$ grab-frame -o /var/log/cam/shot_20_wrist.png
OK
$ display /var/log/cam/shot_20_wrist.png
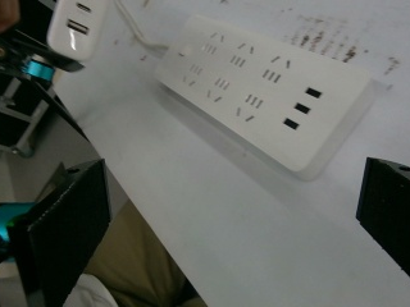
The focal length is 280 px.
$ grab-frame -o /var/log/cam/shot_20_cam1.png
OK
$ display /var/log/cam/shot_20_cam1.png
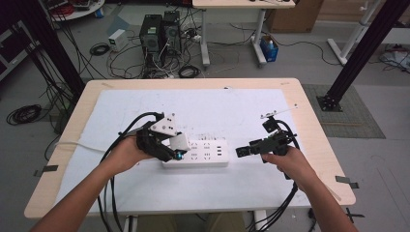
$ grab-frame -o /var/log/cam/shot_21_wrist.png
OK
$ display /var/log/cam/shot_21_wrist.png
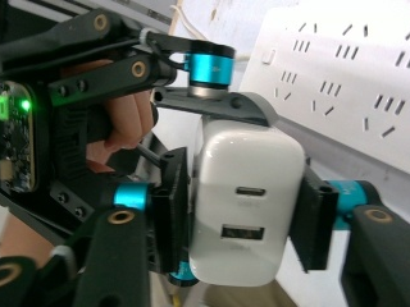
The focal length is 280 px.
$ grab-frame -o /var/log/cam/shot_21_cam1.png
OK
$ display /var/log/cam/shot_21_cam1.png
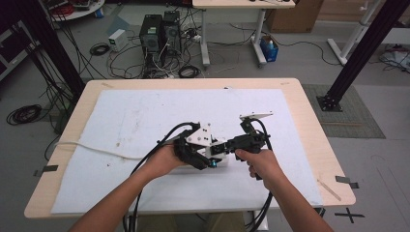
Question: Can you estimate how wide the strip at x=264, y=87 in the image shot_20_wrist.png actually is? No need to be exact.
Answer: About 0.08 m

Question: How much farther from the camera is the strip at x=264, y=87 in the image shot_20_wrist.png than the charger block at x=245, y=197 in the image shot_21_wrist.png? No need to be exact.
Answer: 0.17 m

